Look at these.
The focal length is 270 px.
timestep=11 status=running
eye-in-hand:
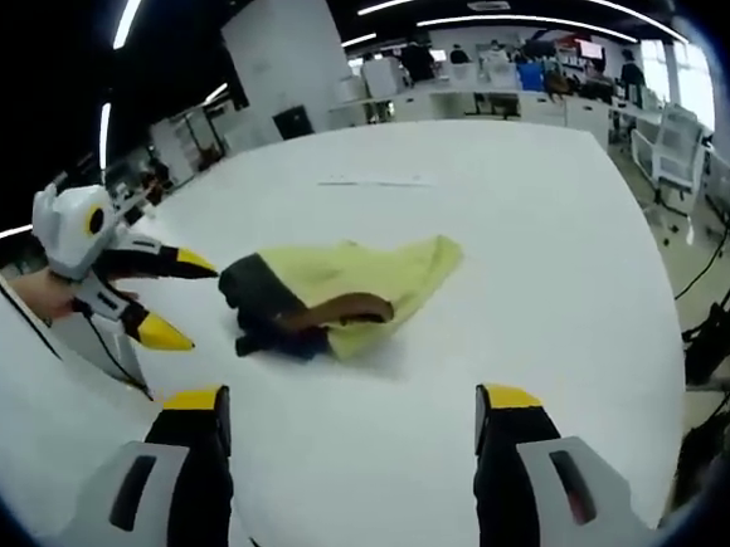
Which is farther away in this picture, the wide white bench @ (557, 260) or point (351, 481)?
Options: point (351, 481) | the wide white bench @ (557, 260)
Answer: the wide white bench @ (557, 260)
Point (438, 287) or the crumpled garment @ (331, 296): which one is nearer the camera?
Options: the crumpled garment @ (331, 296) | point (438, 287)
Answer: the crumpled garment @ (331, 296)
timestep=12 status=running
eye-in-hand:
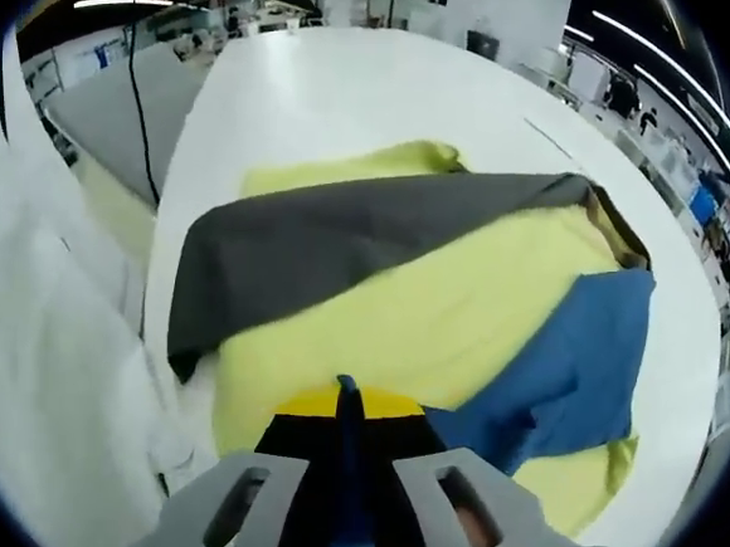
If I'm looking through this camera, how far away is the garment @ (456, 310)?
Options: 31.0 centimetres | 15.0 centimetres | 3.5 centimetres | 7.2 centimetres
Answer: 15.0 centimetres
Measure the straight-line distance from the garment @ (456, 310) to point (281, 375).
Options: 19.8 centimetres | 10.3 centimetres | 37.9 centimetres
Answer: 10.3 centimetres
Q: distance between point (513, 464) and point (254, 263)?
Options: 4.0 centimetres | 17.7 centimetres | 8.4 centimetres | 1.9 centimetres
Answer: 17.7 centimetres
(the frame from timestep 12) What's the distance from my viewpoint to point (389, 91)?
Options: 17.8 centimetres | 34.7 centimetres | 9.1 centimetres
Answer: 34.7 centimetres
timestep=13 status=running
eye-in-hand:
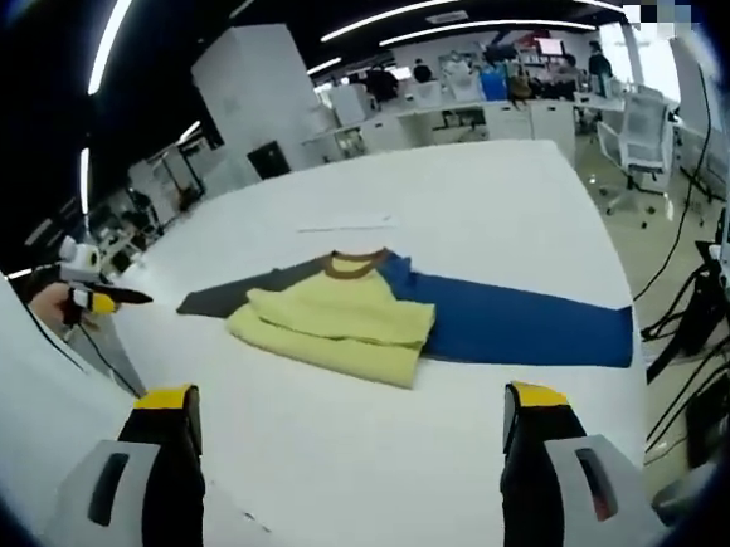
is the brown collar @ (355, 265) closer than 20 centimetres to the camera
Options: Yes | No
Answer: No
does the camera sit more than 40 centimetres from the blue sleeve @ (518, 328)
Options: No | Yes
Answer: No
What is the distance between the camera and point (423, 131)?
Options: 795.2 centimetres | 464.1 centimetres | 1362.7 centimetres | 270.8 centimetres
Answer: 270.8 centimetres
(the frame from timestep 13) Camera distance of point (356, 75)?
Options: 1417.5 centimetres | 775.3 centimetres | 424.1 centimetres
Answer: 424.1 centimetres
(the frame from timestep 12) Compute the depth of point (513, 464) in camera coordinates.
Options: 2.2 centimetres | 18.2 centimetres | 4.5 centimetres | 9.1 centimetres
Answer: 9.1 centimetres
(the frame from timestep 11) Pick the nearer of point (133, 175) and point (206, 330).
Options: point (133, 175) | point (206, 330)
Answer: point (206, 330)
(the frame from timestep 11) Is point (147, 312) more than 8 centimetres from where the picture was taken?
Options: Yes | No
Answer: Yes
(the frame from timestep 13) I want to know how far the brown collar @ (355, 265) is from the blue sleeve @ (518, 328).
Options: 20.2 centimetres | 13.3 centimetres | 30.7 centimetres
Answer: 30.7 centimetres
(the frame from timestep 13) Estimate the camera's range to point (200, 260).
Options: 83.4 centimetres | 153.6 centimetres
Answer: 83.4 centimetres
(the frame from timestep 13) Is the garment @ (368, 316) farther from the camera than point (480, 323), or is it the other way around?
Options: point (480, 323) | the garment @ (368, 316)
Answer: the garment @ (368, 316)
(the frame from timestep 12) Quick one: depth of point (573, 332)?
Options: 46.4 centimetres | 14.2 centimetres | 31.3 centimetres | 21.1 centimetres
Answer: 14.2 centimetres
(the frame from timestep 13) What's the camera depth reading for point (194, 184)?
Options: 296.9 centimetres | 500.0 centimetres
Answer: 500.0 centimetres
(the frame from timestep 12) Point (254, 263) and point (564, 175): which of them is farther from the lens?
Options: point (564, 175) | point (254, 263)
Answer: point (564, 175)
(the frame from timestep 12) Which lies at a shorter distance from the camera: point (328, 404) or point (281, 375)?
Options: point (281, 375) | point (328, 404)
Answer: point (328, 404)
